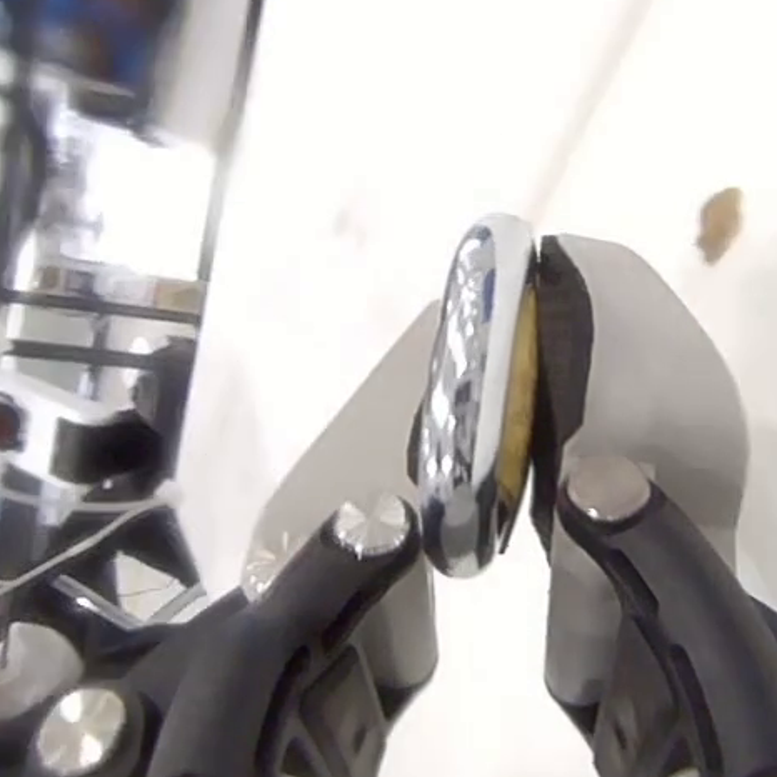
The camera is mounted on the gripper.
Q: real length of the shackle, in inches?
A: about 1.8 in
Q: Looking at the picture, what's the actual width of the shackle, in inches?
A: about 0.5 in
Q: Please report the distance between the lens and the shackle. Give it in inches.
A: about 3.6 in
